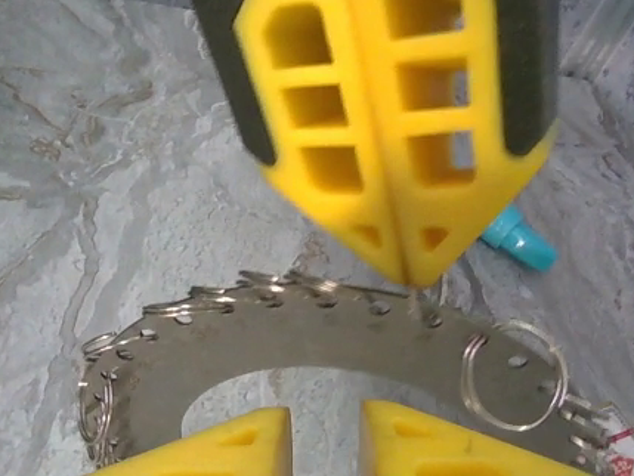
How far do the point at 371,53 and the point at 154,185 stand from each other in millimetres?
306

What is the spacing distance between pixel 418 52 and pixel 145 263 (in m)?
0.27

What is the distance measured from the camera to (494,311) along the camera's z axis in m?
0.38

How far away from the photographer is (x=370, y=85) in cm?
8.4

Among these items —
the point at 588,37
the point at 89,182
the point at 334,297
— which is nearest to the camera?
the point at 334,297

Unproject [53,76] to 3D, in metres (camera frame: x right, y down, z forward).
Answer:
(-0.191, -0.118, 0.414)

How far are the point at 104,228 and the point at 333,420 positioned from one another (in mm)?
166

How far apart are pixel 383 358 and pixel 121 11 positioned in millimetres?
491

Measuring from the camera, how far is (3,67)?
0.40 metres

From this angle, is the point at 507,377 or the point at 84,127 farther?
the point at 84,127

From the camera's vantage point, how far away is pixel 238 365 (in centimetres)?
12.9

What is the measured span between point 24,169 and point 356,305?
29.7 centimetres

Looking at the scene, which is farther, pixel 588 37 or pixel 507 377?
pixel 588 37

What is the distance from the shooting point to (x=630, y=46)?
2.422 ft

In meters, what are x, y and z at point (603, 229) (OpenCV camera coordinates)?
(0.249, -0.007, 0.498)

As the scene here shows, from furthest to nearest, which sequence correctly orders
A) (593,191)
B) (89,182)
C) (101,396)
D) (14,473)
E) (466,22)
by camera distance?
(593,191) → (89,182) → (14,473) → (101,396) → (466,22)

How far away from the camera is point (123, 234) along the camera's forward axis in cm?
33.0

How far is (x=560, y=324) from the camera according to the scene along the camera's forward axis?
390 mm

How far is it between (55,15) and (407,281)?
476 mm

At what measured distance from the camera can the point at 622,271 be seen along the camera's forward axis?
0.46m

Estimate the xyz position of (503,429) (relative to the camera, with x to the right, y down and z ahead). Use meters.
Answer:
(0.039, 0.040, 0.121)

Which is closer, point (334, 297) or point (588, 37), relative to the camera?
point (334, 297)

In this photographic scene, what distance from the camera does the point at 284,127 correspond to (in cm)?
9.3
